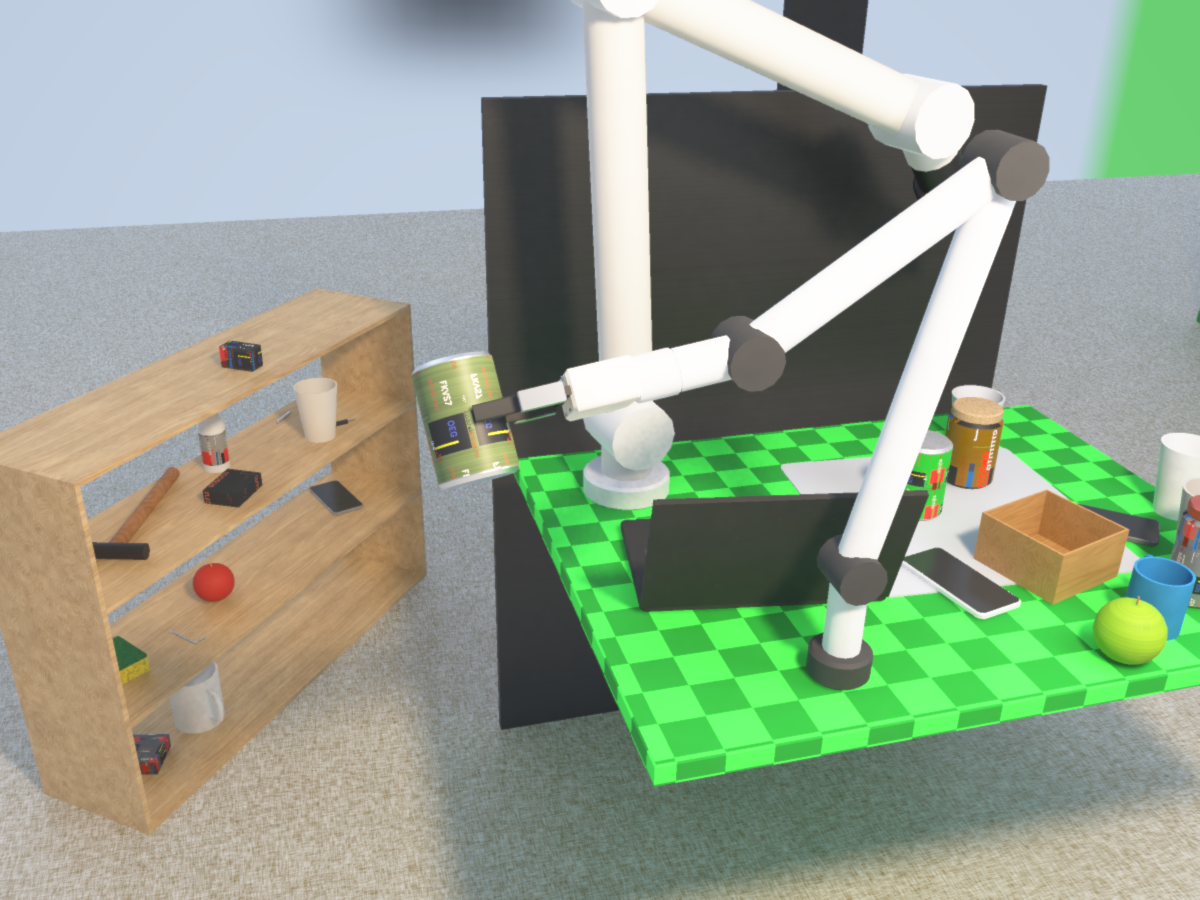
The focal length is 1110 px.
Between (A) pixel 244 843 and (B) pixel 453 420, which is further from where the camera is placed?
(A) pixel 244 843

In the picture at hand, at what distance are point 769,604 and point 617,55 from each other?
67.8cm

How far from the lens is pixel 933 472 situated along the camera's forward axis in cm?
151.0

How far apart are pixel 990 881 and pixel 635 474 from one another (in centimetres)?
89.5

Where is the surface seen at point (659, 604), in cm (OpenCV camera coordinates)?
(7.1, 18.4, 132.7)

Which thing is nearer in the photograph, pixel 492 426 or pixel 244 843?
pixel 492 426

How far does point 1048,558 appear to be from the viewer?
1354mm

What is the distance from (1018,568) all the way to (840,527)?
30.1cm

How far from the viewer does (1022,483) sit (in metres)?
1.655

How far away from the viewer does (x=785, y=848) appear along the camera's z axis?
1832 mm

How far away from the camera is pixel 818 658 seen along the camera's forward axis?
3.961ft

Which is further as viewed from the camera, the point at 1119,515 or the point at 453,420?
the point at 1119,515

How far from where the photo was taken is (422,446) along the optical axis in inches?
125.00

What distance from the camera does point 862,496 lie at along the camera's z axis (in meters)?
1.140

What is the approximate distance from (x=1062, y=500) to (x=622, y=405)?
75.1 cm

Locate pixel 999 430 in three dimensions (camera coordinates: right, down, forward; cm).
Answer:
(57.4, -2.8, 159.9)

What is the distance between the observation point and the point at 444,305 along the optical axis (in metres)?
4.303
